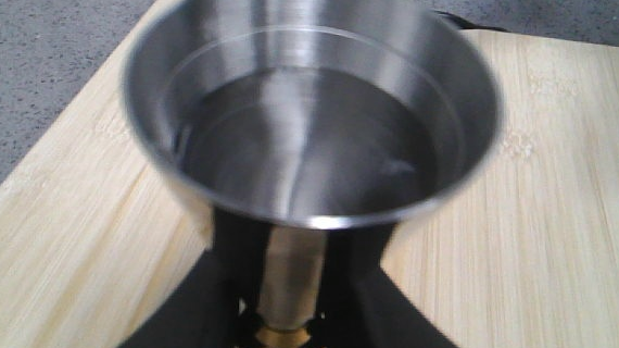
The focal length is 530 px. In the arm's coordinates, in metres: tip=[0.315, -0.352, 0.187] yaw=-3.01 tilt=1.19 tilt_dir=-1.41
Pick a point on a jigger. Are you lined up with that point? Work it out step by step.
Jigger: pixel (312, 110)
Going straight down, the gripper lands at: (285, 267)
Gap right in the picture ≈ 0.005 m
Gap up in the picture ≈ 0.003 m
Picture right, in the arm's axes = (cos(yaw), sin(yaw)) = (cos(-3.01), sin(-3.01)) = (-0.991, -0.131)
Picture up, in the arm's axes = (-sin(yaw), cos(yaw)) = (0.131, -0.991)
Move = gap right × picture right + gap up × picture up = 0.005 × (-0.991, -0.131) + 0.003 × (0.131, -0.991) = (-0.005, -0.004) m
New position = tip + move = (0.315, -0.352) + (-0.005, -0.004) = (0.310, -0.356) m
Distance to move = √((-0.005)² + (-0.004)²) = 0.006 m
Lined up (within 0.02 m)? 0.006 < 0.02, so yes
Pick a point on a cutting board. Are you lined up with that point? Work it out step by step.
Cutting board: pixel (80, 245)
Going straight down, the gripper lands at: (285, 267)
Gap right in the picture ≈ -0.070 m
Gap up in the picture ≈ 0.041 m
Picture right, in the arm's axes = (cos(yaw), sin(yaw)) = (cos(-3.01), sin(-3.01)) = (-0.991, -0.131)
Picture up, in the arm's axes = (-sin(yaw), cos(yaw)) = (0.131, -0.991)
Move = gap right × picture right + gap up × picture up = -0.070 × (-0.991, -0.131) + 0.041 × (0.131, -0.991) = (0.075, -0.031) m
New position = tip + move = (0.315, -0.352) + (0.075, -0.031) = (0.390, -0.383) m
Distance to move = √(0.075² + (-0.031)²) = 0.081 m
Lined up (within 0.02 m)? 0.081 ≥ 0.02, so no
